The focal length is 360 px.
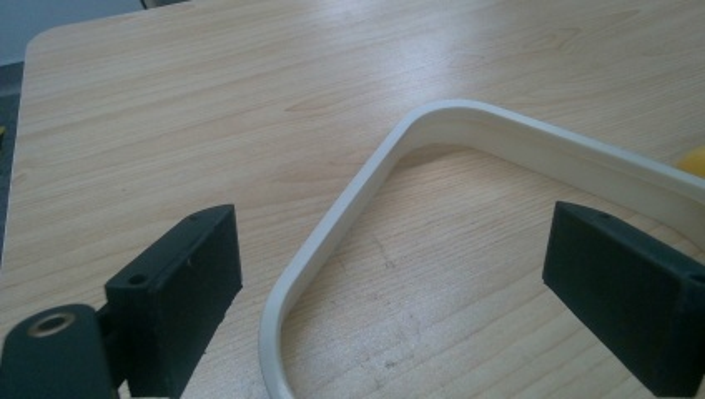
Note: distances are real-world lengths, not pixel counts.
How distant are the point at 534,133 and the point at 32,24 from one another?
4.826 feet

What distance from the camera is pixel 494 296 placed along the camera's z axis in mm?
164

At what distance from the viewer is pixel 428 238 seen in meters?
0.18

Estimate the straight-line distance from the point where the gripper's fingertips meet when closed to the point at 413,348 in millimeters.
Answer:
68

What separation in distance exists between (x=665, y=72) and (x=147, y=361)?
1.175 ft

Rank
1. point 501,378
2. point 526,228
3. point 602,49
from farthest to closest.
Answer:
point 602,49
point 526,228
point 501,378

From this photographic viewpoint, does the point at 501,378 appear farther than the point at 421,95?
No

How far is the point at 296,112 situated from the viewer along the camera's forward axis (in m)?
0.23

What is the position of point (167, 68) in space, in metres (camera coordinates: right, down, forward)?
(-0.136, -0.095, 0.261)

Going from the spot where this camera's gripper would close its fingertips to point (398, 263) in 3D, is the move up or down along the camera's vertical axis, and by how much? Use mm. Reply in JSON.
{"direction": "down", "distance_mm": 23}

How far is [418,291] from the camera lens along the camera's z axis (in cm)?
16.5

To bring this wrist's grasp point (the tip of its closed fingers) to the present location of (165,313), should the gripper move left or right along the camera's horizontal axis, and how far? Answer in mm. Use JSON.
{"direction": "left", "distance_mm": 43}

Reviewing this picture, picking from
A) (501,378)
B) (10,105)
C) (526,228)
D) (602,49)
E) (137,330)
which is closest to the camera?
(137,330)

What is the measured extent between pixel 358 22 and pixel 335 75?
7.6cm

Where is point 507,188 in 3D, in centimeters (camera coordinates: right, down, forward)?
(8.6, -0.6, 20.1)

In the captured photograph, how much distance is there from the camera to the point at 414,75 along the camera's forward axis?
259 millimetres

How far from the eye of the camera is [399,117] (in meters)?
0.23

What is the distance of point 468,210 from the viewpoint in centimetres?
19.2

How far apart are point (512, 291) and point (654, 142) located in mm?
150

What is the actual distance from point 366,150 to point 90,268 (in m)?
0.15

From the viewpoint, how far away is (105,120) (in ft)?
0.75

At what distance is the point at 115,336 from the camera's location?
0.204ft

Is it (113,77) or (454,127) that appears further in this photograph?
(113,77)

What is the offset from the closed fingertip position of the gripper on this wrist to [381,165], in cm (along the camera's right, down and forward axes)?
(0.4, -2.3, 5.7)

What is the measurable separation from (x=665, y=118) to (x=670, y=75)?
5.4 cm

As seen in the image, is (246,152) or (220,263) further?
(246,152)

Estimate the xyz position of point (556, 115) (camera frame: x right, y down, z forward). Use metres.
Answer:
(0.133, -0.055, 0.236)
